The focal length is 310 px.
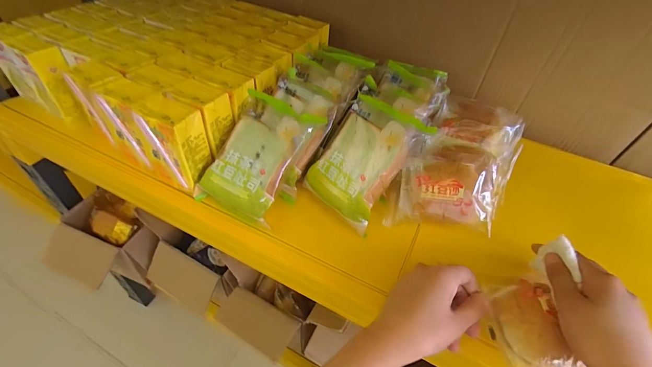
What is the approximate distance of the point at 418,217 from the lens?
37.5 cm

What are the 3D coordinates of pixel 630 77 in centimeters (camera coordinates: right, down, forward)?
(42.8, -14.9, 44.0)

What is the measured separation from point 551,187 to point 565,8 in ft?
0.978

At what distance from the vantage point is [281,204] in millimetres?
395

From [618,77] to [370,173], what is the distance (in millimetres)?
401

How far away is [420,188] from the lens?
1.225 ft

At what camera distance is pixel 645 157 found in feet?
1.662

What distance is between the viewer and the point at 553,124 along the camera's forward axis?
1.773 feet

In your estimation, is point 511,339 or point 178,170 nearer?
point 511,339

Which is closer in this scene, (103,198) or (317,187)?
(317,187)

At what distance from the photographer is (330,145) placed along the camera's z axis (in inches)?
15.55

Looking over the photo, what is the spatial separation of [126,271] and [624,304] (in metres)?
0.710

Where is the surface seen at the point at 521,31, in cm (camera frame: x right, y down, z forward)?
(29.4, -22.9, 47.3)

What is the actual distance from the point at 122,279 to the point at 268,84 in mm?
807

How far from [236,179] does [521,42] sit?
471mm

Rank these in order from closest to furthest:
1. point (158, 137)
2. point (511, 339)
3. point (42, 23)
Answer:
1. point (511, 339)
2. point (158, 137)
3. point (42, 23)

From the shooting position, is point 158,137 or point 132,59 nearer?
point 158,137

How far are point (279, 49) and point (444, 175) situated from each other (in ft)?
0.990

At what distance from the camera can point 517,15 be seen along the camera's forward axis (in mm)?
462

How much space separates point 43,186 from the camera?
0.637m

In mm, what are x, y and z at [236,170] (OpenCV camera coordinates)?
(-104, -15, 363)

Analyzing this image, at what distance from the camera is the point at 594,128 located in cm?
51.5

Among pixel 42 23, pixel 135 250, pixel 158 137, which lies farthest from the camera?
pixel 135 250
